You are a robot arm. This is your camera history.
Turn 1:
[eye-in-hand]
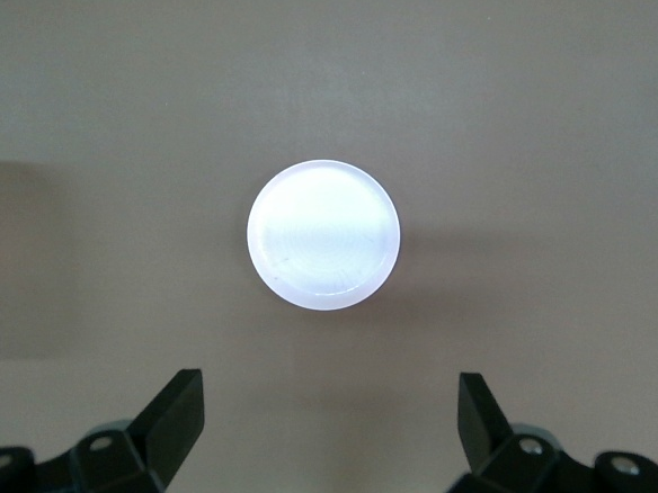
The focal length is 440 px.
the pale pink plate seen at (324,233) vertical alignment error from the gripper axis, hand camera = 5mm up
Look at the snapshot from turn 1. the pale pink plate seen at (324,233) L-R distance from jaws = 35mm to the left
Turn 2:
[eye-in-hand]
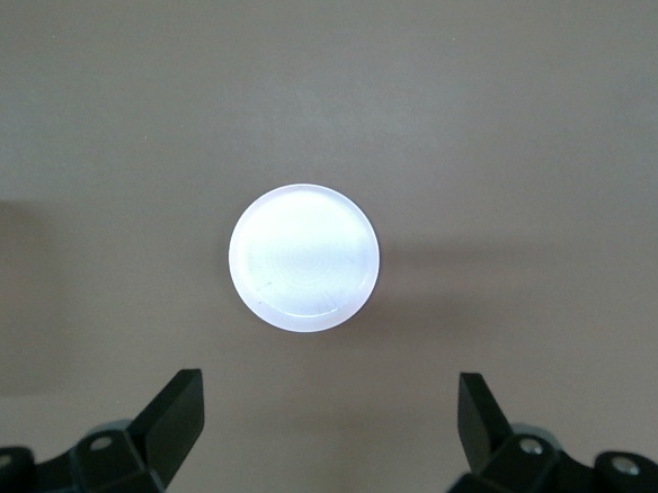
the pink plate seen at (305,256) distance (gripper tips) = 390mm
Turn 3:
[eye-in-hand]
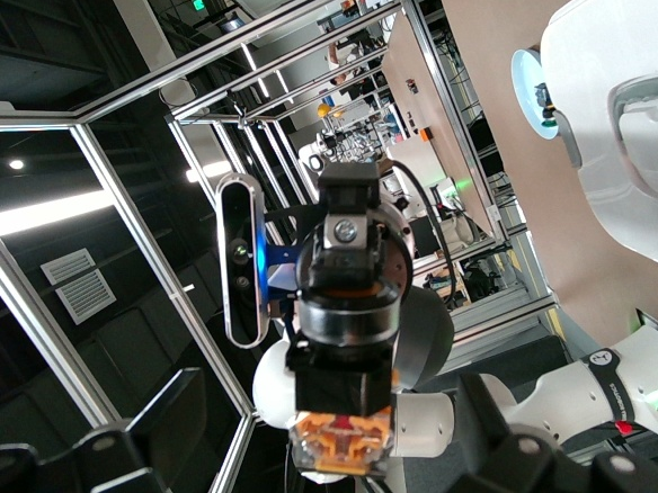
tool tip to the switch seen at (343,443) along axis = 121mm
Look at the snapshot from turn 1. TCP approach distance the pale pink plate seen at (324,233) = 380mm
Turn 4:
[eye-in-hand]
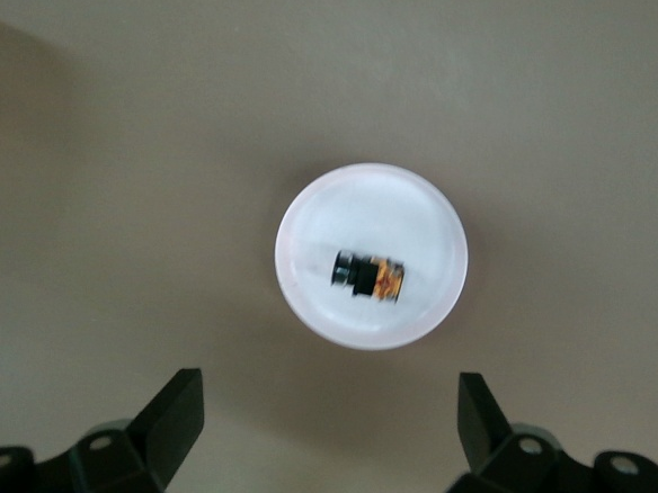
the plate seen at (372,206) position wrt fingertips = 22mm to the right / 47mm up / 264mm forward
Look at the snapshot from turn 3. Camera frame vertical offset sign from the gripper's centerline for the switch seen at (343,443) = down
